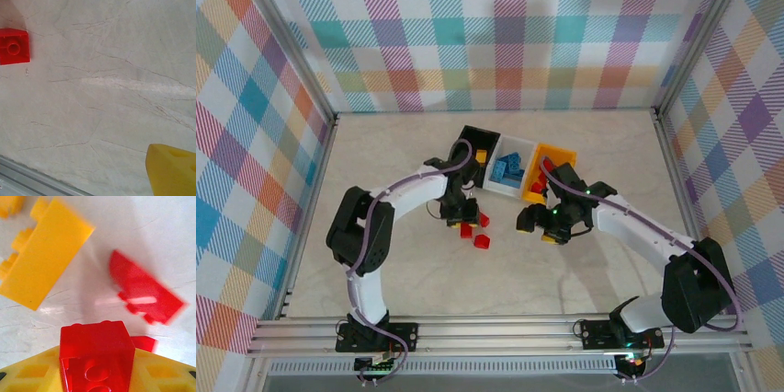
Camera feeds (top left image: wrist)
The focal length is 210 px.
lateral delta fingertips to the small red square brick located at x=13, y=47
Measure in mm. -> Just about 59 millimetres to the left.
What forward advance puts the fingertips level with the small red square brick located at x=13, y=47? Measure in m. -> 0.139 metres or so.
